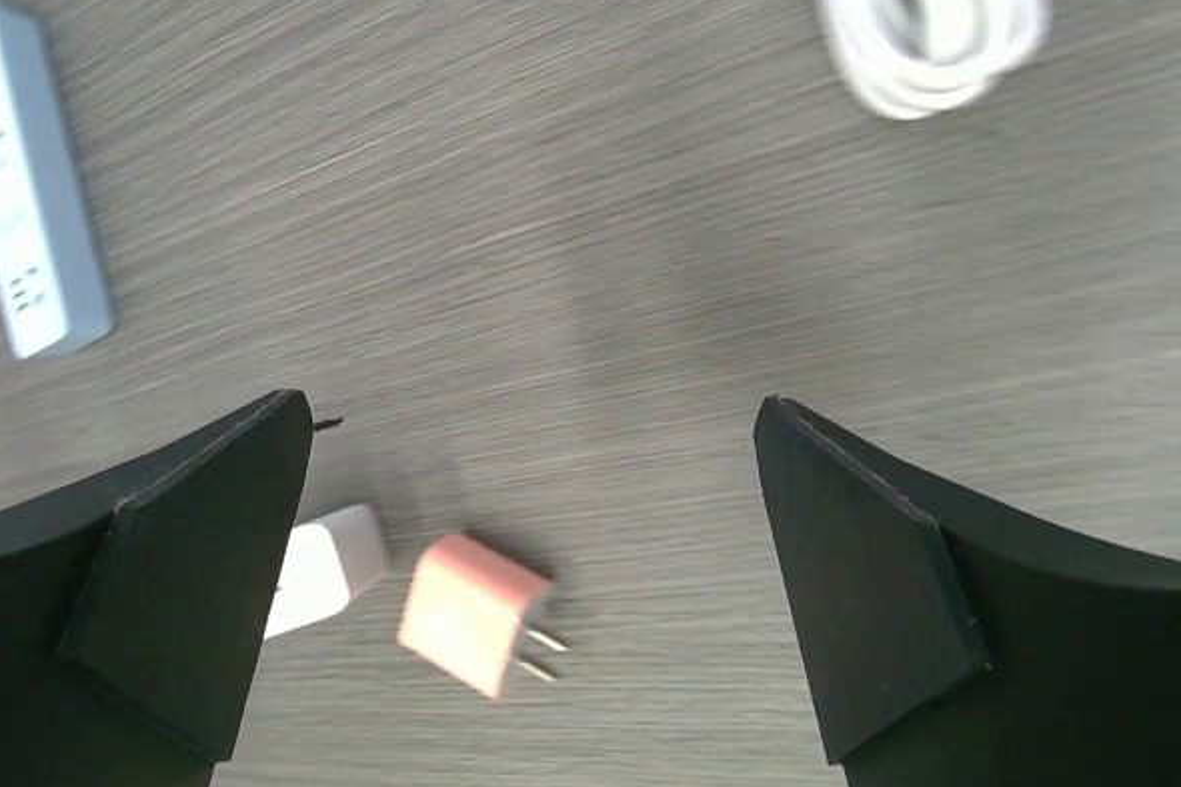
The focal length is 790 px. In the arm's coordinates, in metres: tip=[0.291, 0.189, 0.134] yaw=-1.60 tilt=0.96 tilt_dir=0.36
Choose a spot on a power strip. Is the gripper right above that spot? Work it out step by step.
Power strip: pixel (41, 241)
Going straight down, the gripper lands at: (709, 379)
Gap right in the image ≈ -0.310 m
Gap up in the image ≈ 0.053 m
Image right, in the arm's axes = (cos(yaw), sin(yaw)) = (cos(-1.60), sin(-1.60)) = (-0.029, -1.000)
Image up, in the arm's axes = (-sin(yaw), cos(yaw)) = (1.000, -0.029)
Move = gap right × image right + gap up × image up = -0.310 × (-0.029, -1.000) + 0.053 × (1.000, -0.029) = (0.062, 0.308) m
Goal = tip + move = (0.291, 0.189) + (0.062, 0.308) = (0.353, 0.497) m
Length of the move = √(0.062² + 0.308²) = 0.314 m
Lined up (within 0.02 m)? 0.314 ≥ 0.02, so no
